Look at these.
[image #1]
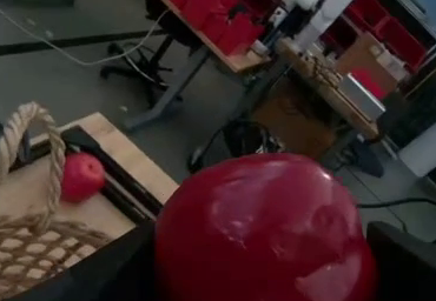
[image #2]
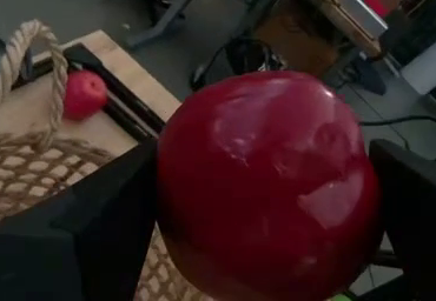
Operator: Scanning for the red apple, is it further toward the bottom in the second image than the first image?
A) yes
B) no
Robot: B) no
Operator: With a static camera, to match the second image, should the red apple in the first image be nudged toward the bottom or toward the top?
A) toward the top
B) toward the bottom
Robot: A) toward the top
